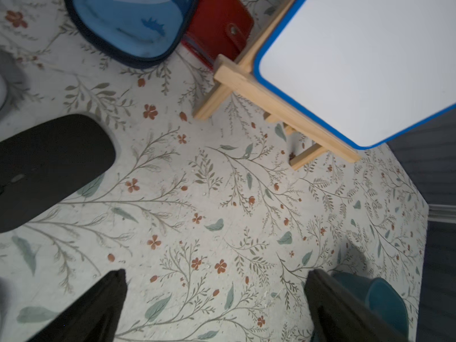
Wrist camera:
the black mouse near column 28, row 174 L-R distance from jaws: left 5.8 in
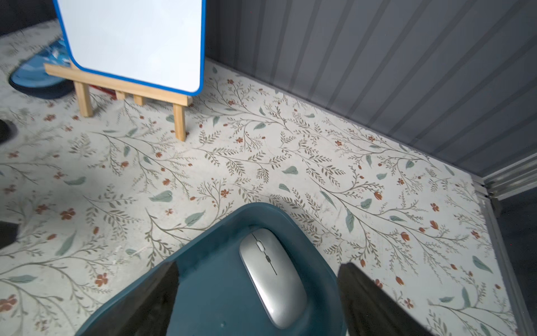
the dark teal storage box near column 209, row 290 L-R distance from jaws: left 2.6 in
